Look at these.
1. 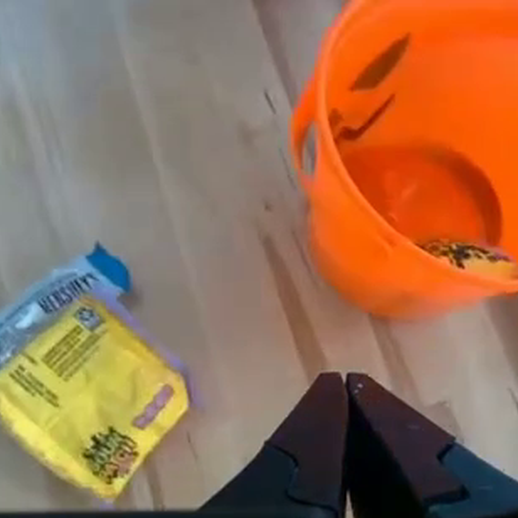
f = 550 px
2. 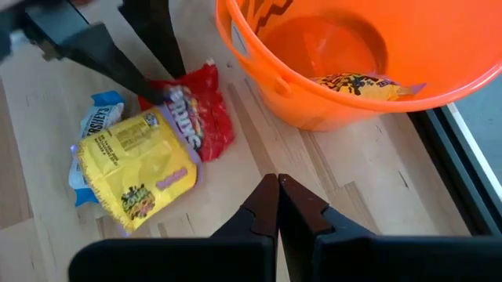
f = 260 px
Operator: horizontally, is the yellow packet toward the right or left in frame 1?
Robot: Left
